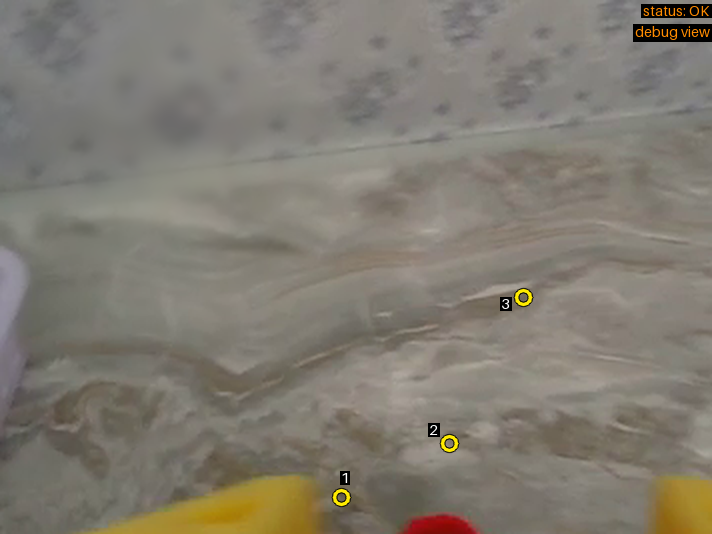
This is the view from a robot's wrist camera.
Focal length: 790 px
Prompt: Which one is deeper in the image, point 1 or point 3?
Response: point 3

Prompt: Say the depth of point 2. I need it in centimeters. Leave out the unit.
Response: 42.2

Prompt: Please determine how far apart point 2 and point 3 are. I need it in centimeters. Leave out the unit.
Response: 11.0

